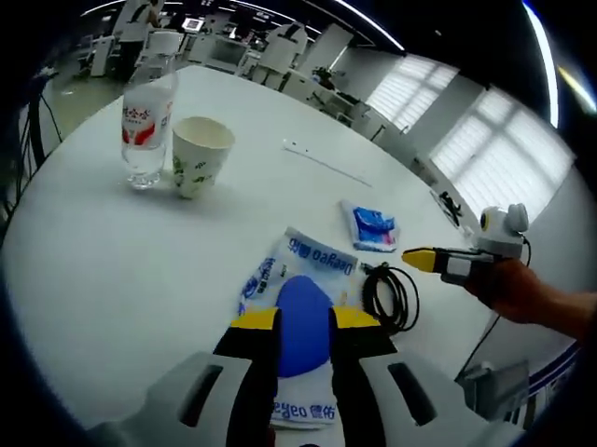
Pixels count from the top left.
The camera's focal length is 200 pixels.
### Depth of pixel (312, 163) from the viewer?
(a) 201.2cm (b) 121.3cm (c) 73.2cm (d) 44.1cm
(d)

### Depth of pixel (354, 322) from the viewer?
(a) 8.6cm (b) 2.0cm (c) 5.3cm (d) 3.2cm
(a)

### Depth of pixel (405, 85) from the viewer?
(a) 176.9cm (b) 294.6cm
(b)

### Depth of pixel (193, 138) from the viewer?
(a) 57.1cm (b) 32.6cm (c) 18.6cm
(c)

